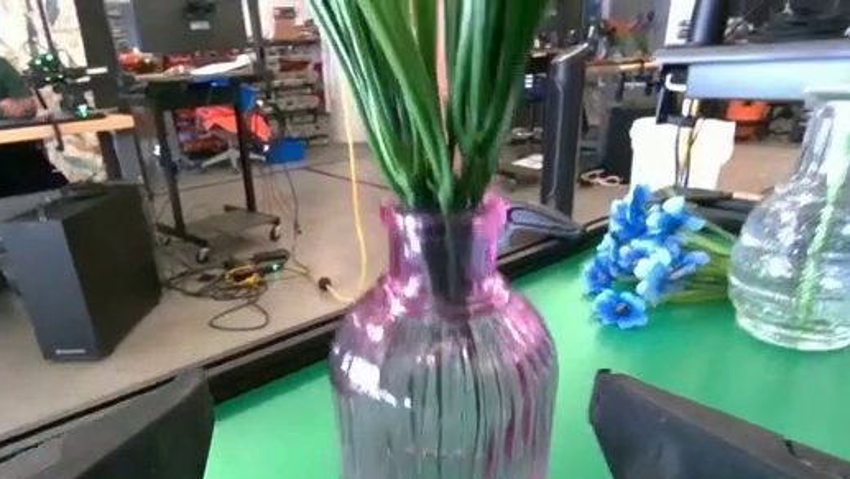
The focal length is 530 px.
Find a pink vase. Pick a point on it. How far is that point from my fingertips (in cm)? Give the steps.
Where the fingertips would meet: at (407, 394), depth ≈ 11.0 cm
Pink vase: at (443, 369), depth ≈ 12.6 cm
Ahead = object depth - fingertip depth = 12.6 - 11.0 = 1.6 cm
Right of the fingertips ≈ 1.0 cm
Down from the fingertips ≈ -0.3 cm
Distance = √(ahead² + right² + down²) = √(1.6² + 1.0² + (-0.3)²) = 1.9 cm
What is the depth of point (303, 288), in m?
2.607
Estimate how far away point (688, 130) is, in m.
0.868
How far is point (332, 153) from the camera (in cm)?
549.5
